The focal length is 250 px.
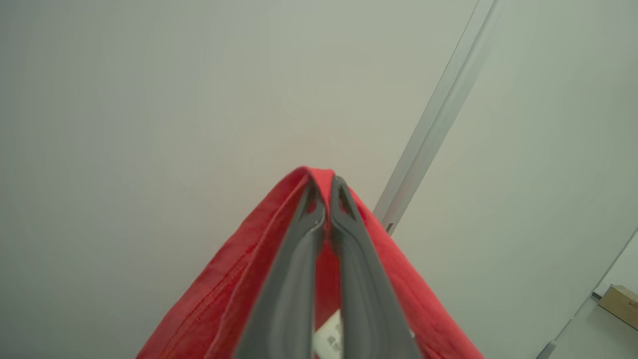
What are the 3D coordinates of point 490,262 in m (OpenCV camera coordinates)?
(0.422, 0.224, 0.582)

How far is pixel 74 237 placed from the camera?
11.91 inches

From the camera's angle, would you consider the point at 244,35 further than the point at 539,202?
No

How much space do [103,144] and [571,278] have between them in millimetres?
1233

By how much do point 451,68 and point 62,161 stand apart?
55.1 centimetres

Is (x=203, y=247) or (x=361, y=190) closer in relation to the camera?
(x=203, y=247)

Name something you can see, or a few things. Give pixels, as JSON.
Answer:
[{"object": "cardboard box", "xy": [620, 304]}, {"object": "garment", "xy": [224, 289]}]

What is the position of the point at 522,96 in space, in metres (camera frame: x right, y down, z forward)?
(0.389, -0.143, 0.451)

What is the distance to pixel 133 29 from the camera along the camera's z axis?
25.5 cm

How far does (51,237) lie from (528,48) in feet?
2.615

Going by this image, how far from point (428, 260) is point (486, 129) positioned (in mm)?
290

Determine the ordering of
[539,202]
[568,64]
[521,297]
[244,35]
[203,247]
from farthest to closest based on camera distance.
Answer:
[521,297], [539,202], [568,64], [203,247], [244,35]

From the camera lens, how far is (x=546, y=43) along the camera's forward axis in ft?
1.400

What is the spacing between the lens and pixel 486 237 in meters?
0.548

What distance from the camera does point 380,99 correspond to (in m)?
0.365

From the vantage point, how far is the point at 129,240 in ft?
1.064

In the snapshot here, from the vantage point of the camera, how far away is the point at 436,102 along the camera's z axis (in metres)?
0.397

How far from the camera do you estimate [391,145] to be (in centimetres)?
39.7
